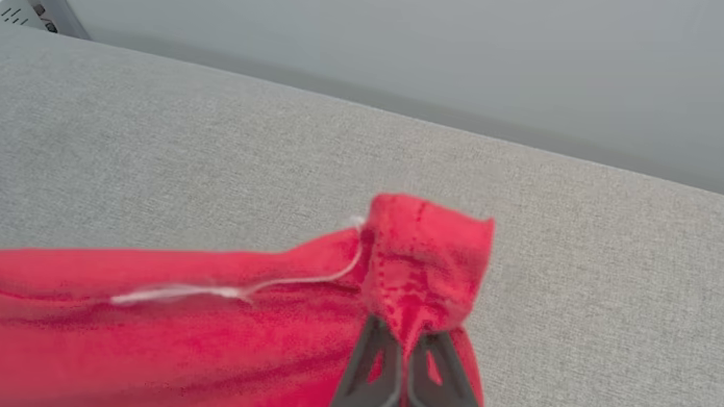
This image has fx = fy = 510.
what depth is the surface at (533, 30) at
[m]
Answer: Somewhere near 0.518 meters.
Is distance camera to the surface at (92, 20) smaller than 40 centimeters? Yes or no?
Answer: no
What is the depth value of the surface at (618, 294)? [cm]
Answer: It's roughly 31.5 centimeters from the lens.
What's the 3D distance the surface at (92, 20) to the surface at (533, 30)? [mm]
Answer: About 661 millimeters.
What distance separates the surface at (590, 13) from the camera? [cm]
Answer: 48.0 centimeters or so.
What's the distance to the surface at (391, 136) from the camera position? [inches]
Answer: That's 16.0 inches.
